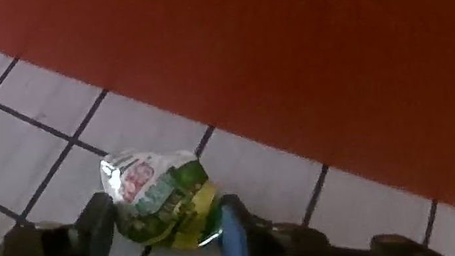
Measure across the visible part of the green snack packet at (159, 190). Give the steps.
True size ≈ 2.8 cm
Opposite edges: (159, 153), (159, 247)
Size in pixels = 247 - 153 = 94 px
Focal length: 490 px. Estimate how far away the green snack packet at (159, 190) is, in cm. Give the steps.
Depth = focal length * true size / size in pixels = 490 * 2.8 / 94 = 14.6 cm
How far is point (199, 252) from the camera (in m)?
0.163
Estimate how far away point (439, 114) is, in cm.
12.7
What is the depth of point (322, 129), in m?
0.161
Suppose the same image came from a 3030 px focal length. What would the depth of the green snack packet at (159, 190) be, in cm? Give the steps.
Depth = focal length * true size / size in pixels = 3030 * 2.8 / 94 = 90.3 cm
